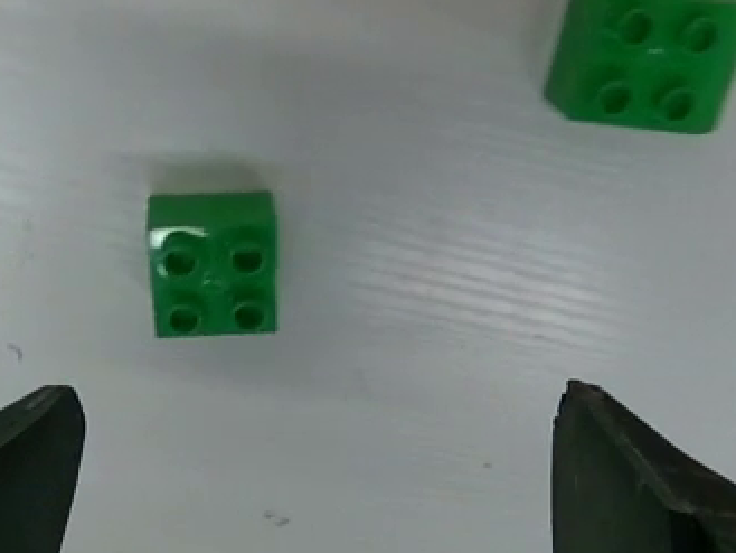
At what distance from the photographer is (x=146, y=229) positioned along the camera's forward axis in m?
0.21

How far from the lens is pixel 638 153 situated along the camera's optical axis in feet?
0.79

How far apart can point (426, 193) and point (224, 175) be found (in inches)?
2.10

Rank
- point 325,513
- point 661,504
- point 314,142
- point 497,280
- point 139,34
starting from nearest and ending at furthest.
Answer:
point 661,504, point 139,34, point 314,142, point 497,280, point 325,513

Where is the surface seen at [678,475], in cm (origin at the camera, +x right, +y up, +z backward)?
(3.6, -2.3, -10.4)

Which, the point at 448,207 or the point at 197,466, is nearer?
the point at 448,207

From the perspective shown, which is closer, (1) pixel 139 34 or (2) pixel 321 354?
(1) pixel 139 34

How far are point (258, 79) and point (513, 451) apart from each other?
0.14 m

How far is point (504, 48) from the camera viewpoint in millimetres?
221

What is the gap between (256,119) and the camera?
0.715ft

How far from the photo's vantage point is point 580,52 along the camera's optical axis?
0.685 feet

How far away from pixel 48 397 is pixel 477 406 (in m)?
0.16

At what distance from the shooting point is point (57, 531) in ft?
0.43

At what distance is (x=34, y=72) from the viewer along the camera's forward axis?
0.664 feet

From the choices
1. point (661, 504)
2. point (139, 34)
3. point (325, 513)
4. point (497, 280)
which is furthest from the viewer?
point (325, 513)

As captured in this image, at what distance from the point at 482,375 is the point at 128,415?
10.6cm

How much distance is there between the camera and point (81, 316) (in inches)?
9.21

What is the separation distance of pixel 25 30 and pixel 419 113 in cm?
9.6

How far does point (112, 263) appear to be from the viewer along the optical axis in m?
0.23

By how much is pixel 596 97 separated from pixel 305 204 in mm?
76

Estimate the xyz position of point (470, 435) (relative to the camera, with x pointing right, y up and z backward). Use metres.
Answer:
(0.032, -0.050, -0.278)

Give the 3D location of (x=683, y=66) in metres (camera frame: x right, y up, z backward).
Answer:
(0.073, 0.049, -0.211)

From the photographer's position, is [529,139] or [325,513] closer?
[529,139]
